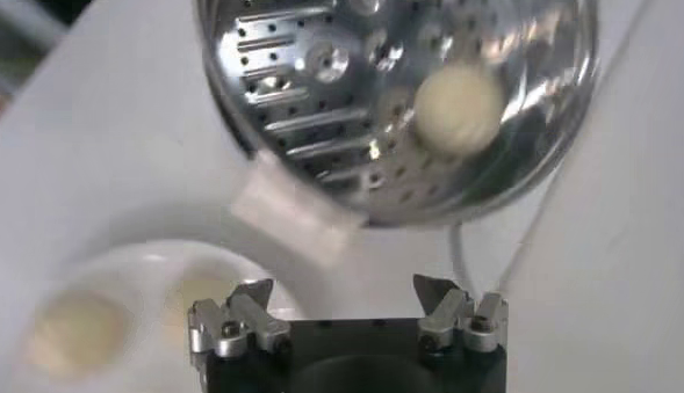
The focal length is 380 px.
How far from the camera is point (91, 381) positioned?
37.8 cm

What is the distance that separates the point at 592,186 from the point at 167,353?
576mm

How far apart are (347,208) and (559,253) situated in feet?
1.296

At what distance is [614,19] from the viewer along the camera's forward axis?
571mm

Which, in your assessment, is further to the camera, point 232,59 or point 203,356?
point 232,59

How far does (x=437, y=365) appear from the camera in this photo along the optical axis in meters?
0.137

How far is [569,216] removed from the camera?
517mm

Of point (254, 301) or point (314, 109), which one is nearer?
point (254, 301)

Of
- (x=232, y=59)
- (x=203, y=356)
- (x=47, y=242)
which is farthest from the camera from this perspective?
(x=47, y=242)

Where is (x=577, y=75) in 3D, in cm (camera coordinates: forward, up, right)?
(29.5, 9.2, 18.0)

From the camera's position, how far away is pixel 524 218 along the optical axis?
0.506 m

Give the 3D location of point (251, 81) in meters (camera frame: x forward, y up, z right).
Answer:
(0.309, 0.093, -0.073)

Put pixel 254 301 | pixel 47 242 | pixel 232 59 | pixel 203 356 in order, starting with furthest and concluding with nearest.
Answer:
pixel 47 242 > pixel 232 59 > pixel 254 301 > pixel 203 356

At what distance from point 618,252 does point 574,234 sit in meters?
0.070

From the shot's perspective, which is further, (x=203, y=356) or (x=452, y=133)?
(x=452, y=133)

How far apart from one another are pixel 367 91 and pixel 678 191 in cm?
51.8

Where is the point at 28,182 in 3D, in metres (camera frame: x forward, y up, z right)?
(0.387, 0.015, -0.326)

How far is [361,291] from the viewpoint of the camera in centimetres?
45.1

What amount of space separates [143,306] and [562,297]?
19.99 inches

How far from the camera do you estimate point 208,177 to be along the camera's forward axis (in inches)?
16.80

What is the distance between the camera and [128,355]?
388mm

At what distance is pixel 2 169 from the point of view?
15.09 inches

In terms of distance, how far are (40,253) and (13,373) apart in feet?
0.390
